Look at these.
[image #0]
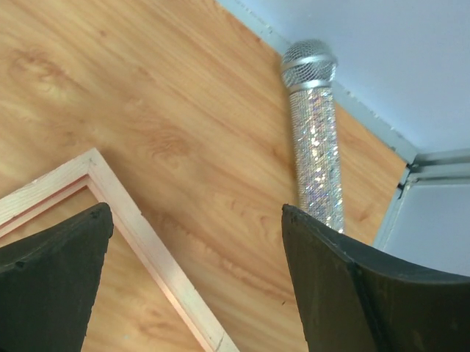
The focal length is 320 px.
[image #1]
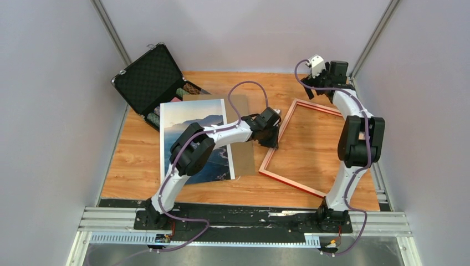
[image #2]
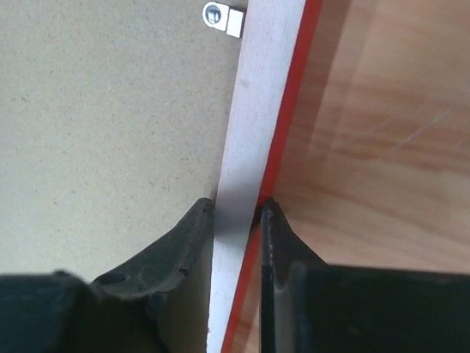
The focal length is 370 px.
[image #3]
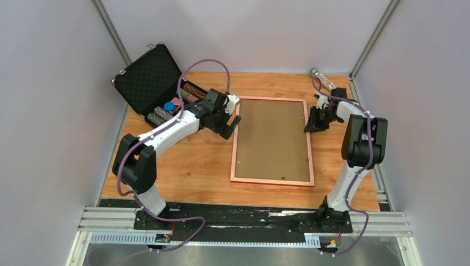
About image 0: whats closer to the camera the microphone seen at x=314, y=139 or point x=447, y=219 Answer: microphone seen at x=314, y=139
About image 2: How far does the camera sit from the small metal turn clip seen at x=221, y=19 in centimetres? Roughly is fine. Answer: 12
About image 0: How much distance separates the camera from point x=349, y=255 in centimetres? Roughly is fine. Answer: 9
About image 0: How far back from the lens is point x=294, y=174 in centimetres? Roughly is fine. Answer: 32
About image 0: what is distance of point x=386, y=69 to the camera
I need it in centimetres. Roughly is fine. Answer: 32
